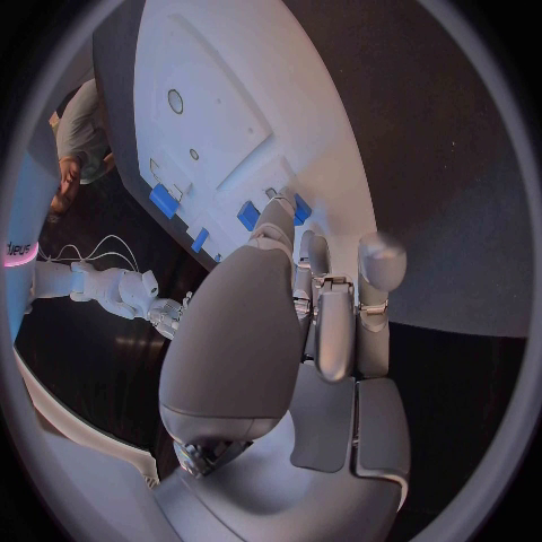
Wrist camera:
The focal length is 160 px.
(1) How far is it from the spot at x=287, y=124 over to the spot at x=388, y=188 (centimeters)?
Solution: Somewhere around 8.7 cm.
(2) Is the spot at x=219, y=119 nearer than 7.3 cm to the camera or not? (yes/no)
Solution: no
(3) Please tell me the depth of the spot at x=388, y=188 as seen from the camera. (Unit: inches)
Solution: The camera is 3.7 in from the spot at x=388, y=188.
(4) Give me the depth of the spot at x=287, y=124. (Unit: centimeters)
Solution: Approximately 9.5 cm.
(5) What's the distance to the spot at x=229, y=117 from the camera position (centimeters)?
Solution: The spot at x=229, y=117 sits about 9.9 cm away.
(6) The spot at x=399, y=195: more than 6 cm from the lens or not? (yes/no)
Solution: yes
